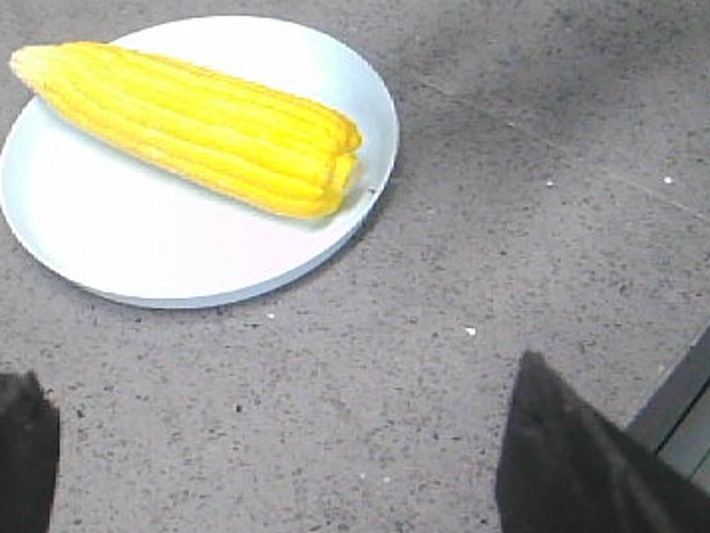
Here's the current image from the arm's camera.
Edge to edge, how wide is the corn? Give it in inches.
About 1.9 in, judging by the image.
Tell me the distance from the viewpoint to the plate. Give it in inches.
The camera is 17.0 in from the plate.
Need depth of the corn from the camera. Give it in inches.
15.8 in or so.
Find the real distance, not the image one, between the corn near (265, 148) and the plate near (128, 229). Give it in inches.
Estimated: 3.0 in.
